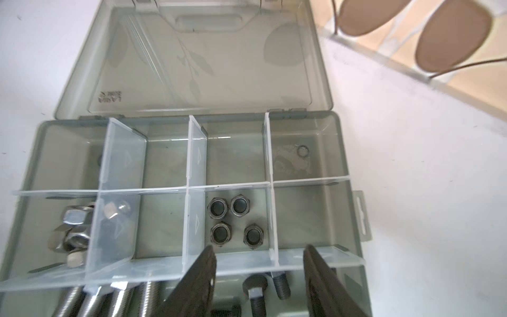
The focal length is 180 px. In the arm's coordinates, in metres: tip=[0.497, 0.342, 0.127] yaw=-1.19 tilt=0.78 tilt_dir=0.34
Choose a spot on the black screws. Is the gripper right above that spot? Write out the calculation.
Black screws: at (256, 294)
Where the gripper would land: (254, 237)
Offset right in the picture ~ 0.002 m
Offset up in the picture ~ -0.045 m
Picture right, in the arm's axes = (cos(yaw), sin(yaw)) = (cos(-1.19), sin(-1.19)) = (0.372, -0.928)
Picture up, in the arm's axes = (-sin(yaw), cos(yaw)) = (0.928, 0.372)
Move = offset right * picture right + offset up * picture up = 0.002 * (0.372, -0.928) + (-0.045) * (0.928, 0.372) = (-0.041, -0.019) m
Goal = tip + move = (0.497, 0.342) + (-0.041, -0.019) = (0.456, 0.323) m
Distance to move = sqrt((-0.041)**2 + (-0.019)**2) = 0.045 m
Lined up (within 0.02 m)? 0.045 >= 0.02, so no
